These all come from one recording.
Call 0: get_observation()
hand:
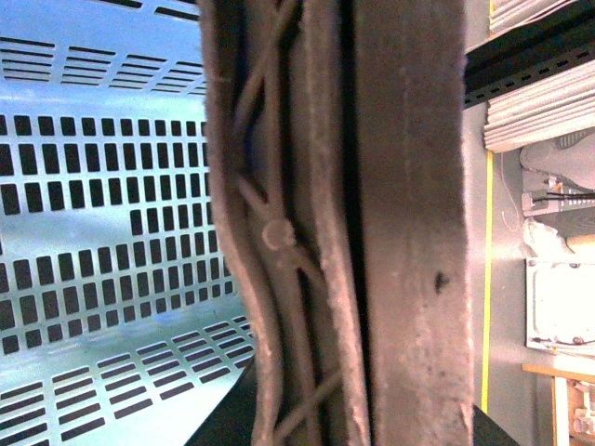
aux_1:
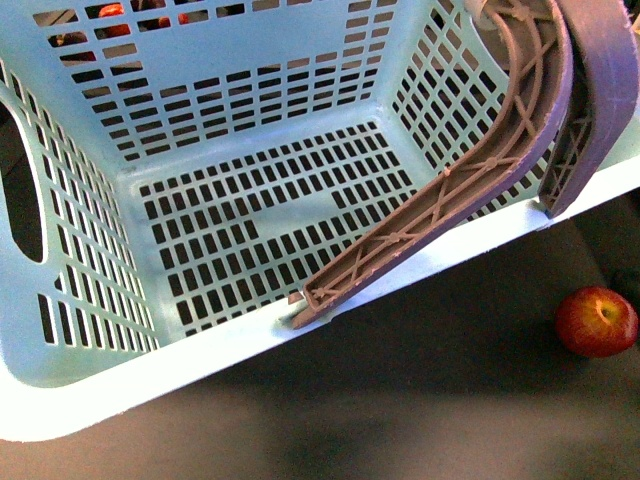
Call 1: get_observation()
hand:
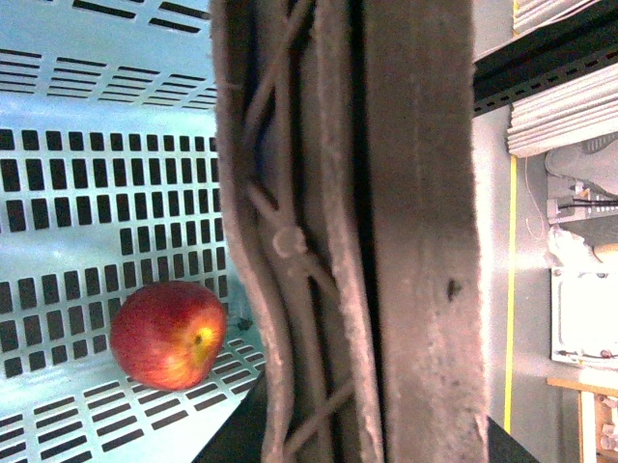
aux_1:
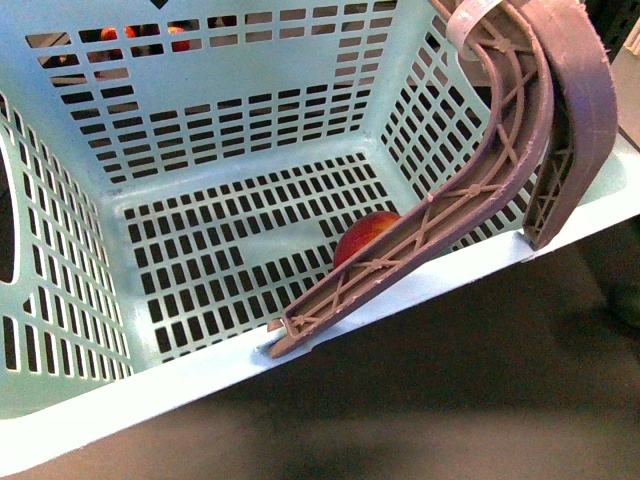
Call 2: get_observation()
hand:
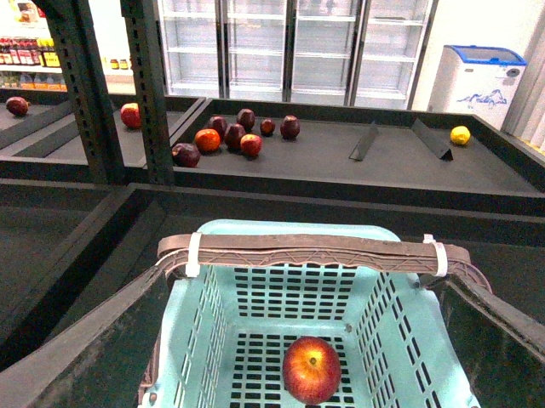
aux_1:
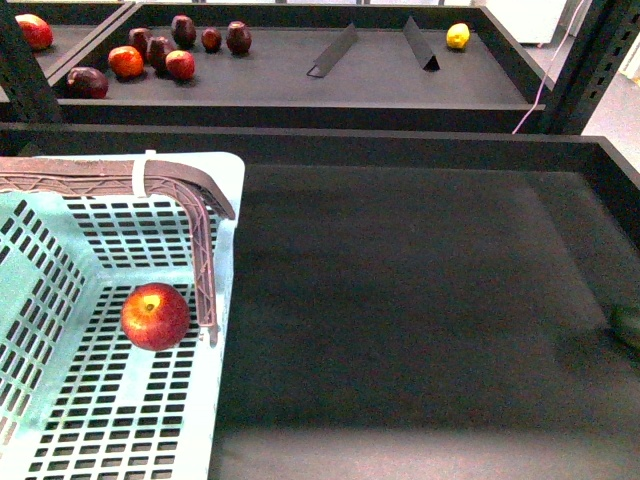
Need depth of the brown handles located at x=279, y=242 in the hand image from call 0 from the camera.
About 3.0 inches from the camera.

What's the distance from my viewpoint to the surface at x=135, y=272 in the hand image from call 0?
About 11.8 inches.

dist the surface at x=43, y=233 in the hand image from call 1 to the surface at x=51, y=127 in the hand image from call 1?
Roughly 2.7 inches.

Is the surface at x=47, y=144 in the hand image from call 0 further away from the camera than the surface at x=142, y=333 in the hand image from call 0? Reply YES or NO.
NO

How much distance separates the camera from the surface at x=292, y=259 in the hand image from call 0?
About 3.1 inches from the camera.

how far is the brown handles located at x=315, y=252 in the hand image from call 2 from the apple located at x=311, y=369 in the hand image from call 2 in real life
roughly 9.6 inches

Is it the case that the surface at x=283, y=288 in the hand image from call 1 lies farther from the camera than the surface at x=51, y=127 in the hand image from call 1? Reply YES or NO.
NO

